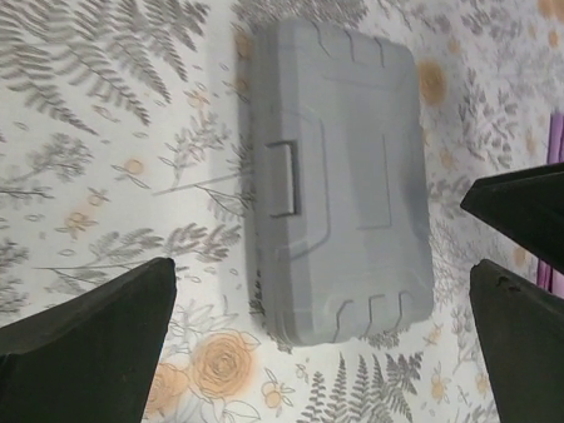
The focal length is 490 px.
Prompt: Distance from camera: which is greater, point (26, 367) or point (196, 228)?
Response: point (196, 228)

Prompt: Distance from camera: which is greater, point (94, 322) or point (297, 336)?
Response: point (297, 336)

Prompt: How far into the scene is point (295, 225), counting from the camera? Round it.
Response: 0.28 metres

Prompt: What's the distance to point (192, 383) from the camera position? Round it.
Response: 0.29 metres

Prompt: what is distance of point (361, 247) to the camera
Round it.
Response: 0.30 metres

Prompt: dist point (192, 383) to point (295, 225)? Round it.
Response: 0.11 metres

